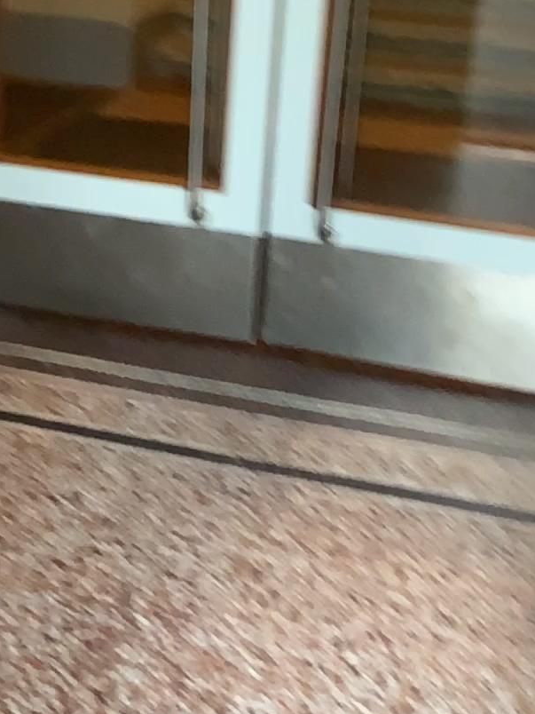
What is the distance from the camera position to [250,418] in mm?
3315

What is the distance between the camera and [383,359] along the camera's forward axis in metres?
3.61

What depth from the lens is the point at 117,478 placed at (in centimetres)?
303

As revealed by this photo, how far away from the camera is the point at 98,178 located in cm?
358

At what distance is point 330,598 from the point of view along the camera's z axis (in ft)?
8.82

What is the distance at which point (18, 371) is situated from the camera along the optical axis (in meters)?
3.46

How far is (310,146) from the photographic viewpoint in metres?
3.48

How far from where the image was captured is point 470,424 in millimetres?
3363

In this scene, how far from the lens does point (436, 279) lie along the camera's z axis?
137 inches
